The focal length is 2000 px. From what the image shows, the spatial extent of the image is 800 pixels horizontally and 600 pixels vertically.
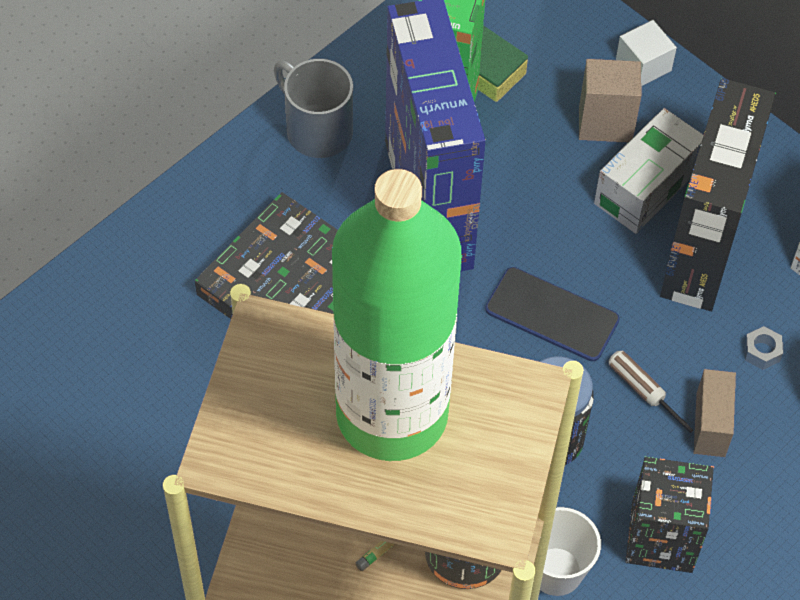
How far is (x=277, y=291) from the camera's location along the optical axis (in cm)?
221.7

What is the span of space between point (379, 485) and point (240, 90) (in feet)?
6.58

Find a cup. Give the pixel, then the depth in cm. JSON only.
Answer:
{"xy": [569, 552], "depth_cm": 209.3}

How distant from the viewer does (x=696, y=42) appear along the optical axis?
2686 millimetres

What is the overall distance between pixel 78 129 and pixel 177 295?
4.013ft

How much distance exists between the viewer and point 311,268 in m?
2.23

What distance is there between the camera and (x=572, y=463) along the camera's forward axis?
215.1 centimetres

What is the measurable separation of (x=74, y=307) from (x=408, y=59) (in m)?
0.48

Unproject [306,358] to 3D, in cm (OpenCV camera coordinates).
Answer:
(-7.4, 4.6, 157.9)

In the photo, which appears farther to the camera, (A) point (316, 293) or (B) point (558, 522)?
(A) point (316, 293)

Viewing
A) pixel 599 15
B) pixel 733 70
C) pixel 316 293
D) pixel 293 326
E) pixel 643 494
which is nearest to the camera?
pixel 293 326

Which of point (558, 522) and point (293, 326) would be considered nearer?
point (293, 326)

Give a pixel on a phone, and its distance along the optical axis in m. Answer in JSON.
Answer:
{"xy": [552, 314], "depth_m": 2.235}

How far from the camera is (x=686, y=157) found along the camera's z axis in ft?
7.46

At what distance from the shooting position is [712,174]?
209.6cm

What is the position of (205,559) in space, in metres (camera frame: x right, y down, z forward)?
(-0.203, 0.271, 2.088)

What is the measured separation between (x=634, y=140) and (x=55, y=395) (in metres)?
0.71

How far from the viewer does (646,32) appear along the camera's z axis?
2389 millimetres

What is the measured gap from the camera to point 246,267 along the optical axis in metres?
2.23
